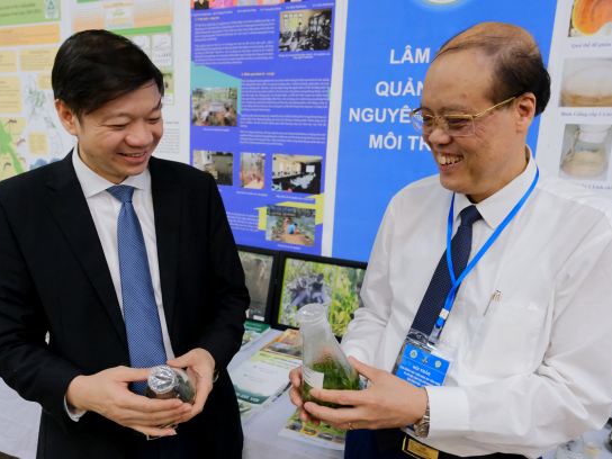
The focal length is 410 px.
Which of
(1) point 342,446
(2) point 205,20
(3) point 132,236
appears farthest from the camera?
(2) point 205,20

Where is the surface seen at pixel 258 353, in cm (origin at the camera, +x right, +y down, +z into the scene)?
(-21, 55, 182)

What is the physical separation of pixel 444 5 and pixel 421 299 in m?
1.22

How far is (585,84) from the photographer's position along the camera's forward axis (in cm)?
148

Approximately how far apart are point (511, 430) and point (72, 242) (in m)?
1.07

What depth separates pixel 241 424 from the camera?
134cm

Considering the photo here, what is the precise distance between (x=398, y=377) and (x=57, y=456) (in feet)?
2.91

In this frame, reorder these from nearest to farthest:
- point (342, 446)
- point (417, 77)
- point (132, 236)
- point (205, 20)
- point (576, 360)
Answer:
1. point (576, 360)
2. point (132, 236)
3. point (342, 446)
4. point (417, 77)
5. point (205, 20)

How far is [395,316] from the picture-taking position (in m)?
1.08

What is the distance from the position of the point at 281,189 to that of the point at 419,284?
1.10 meters

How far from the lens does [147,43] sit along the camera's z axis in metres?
2.15

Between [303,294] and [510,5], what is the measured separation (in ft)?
4.76

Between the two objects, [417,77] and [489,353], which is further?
[417,77]

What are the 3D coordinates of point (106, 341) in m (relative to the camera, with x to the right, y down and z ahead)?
(-0.50, 0.28, 1.02)

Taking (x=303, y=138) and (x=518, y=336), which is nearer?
(x=518, y=336)

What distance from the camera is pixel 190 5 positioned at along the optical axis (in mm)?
2039

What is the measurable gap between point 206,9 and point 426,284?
5.71 feet

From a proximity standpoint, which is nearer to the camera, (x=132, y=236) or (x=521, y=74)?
(x=521, y=74)

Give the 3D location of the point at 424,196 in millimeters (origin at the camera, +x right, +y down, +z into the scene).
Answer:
(329, -92, 1157)

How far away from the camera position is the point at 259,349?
187cm

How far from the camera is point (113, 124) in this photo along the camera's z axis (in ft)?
3.16

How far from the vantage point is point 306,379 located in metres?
0.85

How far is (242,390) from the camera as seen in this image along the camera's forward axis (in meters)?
1.57
